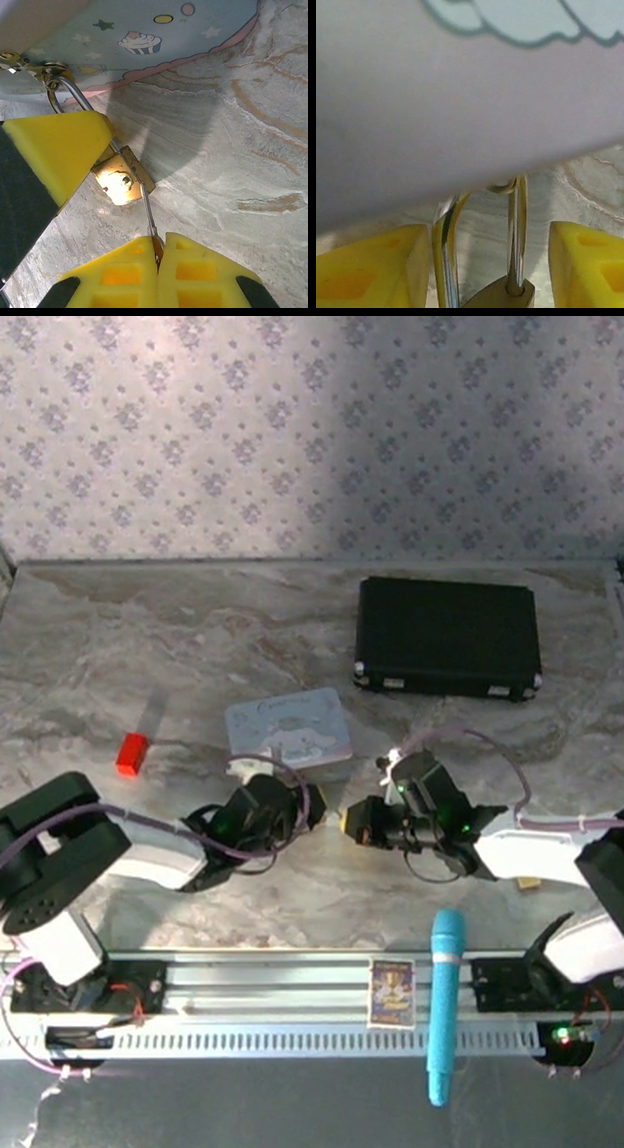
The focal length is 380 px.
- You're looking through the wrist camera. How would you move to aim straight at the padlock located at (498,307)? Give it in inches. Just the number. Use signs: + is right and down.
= 0.2, 1.0
